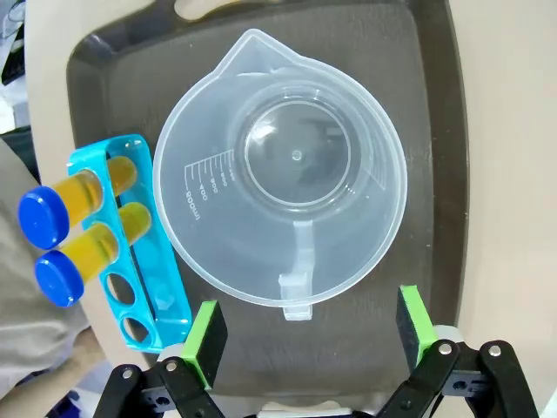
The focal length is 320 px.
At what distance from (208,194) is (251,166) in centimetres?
8.4

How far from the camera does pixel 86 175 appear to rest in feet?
0.583

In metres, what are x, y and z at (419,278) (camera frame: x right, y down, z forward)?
(0.114, 0.053, 0.239)

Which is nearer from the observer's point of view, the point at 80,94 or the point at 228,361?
the point at 80,94

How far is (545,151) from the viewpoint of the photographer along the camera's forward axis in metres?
0.194

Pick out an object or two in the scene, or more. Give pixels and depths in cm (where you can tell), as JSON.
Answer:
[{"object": "clear beaker", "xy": [295, 156]}, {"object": "blue rack", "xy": [164, 292], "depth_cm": 25.8}, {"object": "black tray", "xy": [422, 104], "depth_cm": 19.9}]

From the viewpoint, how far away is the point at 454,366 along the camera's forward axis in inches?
3.16

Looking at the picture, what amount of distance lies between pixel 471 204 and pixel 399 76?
0.113 metres

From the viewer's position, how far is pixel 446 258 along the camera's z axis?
0.713 ft

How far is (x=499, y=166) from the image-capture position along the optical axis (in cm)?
20.6

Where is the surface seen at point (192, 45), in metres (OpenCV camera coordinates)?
(-0.065, -0.125, 0.207)

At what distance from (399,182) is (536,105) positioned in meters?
0.196

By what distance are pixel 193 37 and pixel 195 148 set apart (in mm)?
127

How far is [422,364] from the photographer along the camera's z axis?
0.084 metres

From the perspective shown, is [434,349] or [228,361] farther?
[228,361]

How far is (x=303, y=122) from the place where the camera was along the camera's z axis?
215mm

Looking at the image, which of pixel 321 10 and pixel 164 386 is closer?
pixel 164 386

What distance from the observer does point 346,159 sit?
21.8cm
